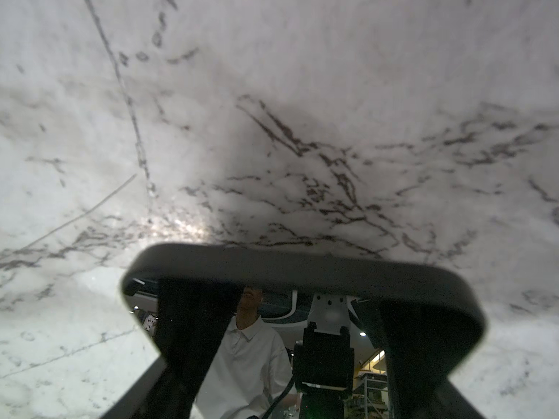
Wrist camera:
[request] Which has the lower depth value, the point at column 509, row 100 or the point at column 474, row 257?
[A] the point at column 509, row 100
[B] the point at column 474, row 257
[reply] [A] the point at column 509, row 100
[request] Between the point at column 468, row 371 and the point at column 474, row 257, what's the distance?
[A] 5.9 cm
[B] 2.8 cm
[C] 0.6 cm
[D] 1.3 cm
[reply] [A] 5.9 cm
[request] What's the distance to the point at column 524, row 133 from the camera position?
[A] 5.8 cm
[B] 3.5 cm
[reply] [A] 5.8 cm
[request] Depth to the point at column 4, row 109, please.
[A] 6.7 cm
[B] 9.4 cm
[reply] [A] 6.7 cm
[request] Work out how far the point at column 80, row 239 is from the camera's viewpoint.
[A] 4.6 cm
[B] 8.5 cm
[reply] [B] 8.5 cm
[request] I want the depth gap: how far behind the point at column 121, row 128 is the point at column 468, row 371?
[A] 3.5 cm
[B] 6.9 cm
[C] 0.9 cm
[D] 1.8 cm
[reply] [A] 3.5 cm
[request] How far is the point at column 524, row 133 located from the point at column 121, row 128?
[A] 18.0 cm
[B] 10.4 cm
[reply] [B] 10.4 cm
